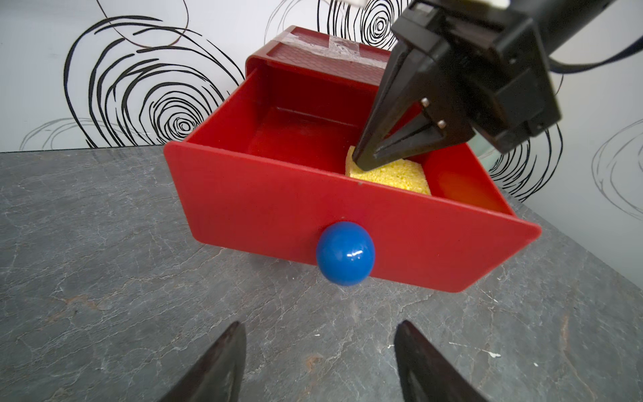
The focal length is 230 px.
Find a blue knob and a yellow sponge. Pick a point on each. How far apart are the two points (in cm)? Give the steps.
Blue knob: at (345, 246), depth: about 11.2 cm
Yellow sponge: at (403, 173), depth: about 19.7 cm
Gap across the image: about 7.5 cm
Depth gap = 19.7 - 11.2 = 8.5 cm
Total distance = sqrt(gap across the image^2 + depth gap^2) = sqrt(7.5^2 + 8.5^2) = 11.3 cm
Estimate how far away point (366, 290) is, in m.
0.311
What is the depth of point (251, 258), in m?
0.310
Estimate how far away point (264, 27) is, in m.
0.449
